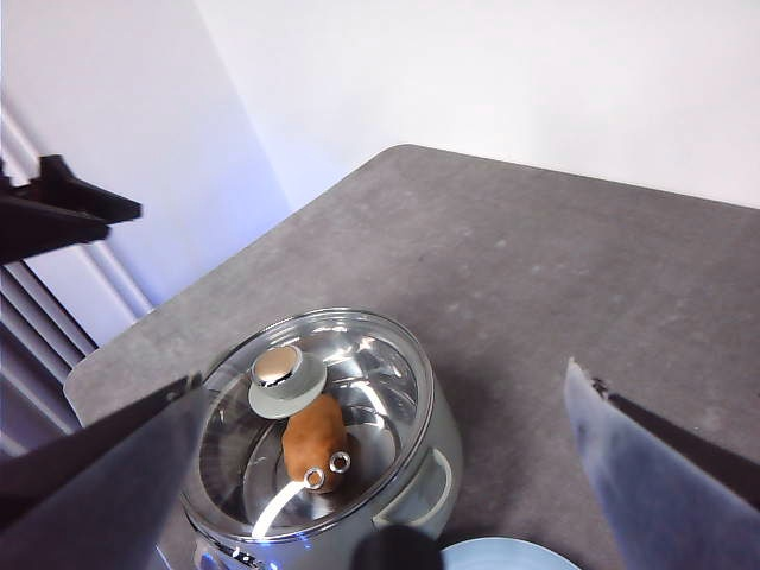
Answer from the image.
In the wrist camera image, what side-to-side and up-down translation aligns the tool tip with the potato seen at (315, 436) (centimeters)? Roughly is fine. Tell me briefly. Shift it 7cm to the left and 23cm down.
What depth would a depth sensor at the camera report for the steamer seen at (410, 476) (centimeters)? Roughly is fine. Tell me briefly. It's 41cm away.
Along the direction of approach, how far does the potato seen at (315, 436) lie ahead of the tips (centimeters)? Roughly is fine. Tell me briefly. About 29cm, forward only.
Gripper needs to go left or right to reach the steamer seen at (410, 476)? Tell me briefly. Right!
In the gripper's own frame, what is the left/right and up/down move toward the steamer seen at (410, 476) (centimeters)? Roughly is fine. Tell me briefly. It's 2cm to the right and 22cm down.
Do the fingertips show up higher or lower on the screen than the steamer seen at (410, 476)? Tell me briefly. The fingertips are higher in the photo.
